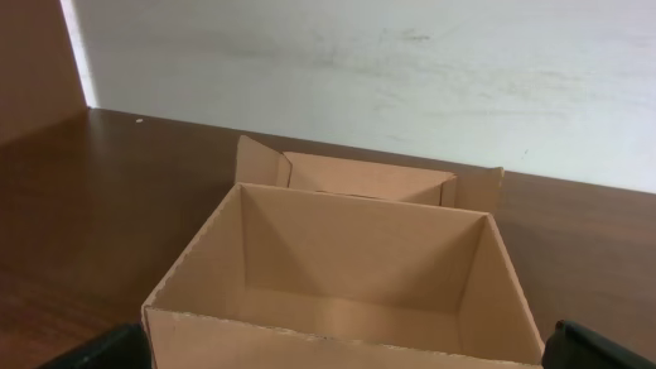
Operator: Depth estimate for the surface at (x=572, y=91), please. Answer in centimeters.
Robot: 53 centimeters
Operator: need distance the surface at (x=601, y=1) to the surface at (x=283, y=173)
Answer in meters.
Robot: 0.43 meters
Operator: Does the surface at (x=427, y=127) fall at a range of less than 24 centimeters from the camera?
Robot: No
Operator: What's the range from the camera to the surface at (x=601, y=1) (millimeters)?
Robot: 477 millimeters
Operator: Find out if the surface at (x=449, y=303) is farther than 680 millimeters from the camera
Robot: No
